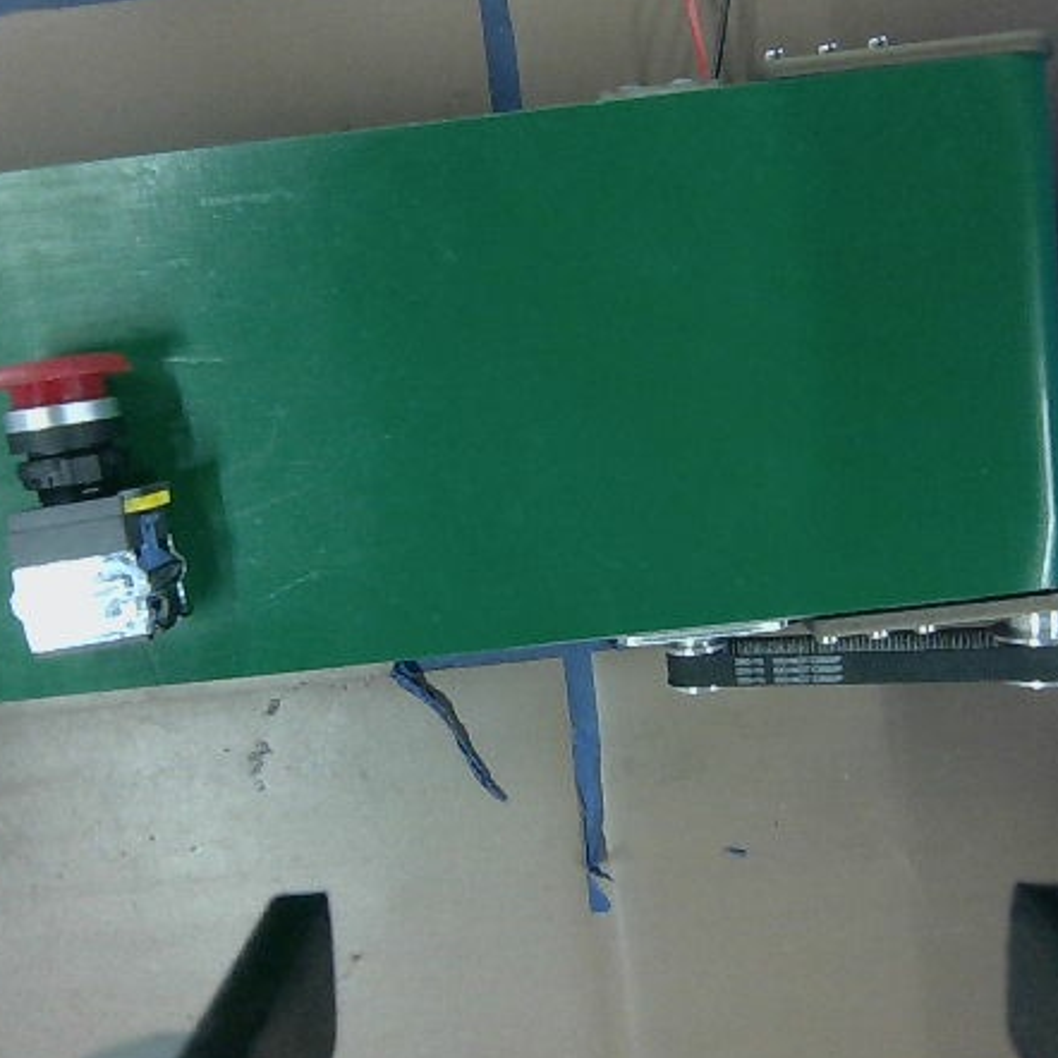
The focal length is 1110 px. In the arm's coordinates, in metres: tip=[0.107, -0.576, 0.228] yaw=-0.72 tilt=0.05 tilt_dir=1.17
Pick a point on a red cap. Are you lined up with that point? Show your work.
Red cap: pixel (75, 377)
Going straight down, the gripper lands at: (629, 635)
Offset right in the image ~ -0.154 m
Offset up in the image ~ 0.090 m
Image right, in the arm's axes = (cos(yaw), sin(yaw)) = (cos(-0.72), sin(-0.72)) = (0.752, -0.659)
Image up, in the arm's axes = (-sin(yaw), cos(yaw)) = (0.659, 0.752)
Move = offset right * image right + offset up * image up = -0.154 * (0.752, -0.659) + 0.090 * (0.659, 0.752) = (-0.056, 0.169) m
Target = tip + move = (0.107, -0.576) + (-0.056, 0.169) = (0.051, -0.407) m
Length of the move = sqrt((-0.056)**2 + 0.169**2) = 0.178 m
Lined up (within 0.02 m)? 0.178 >= 0.02, so no
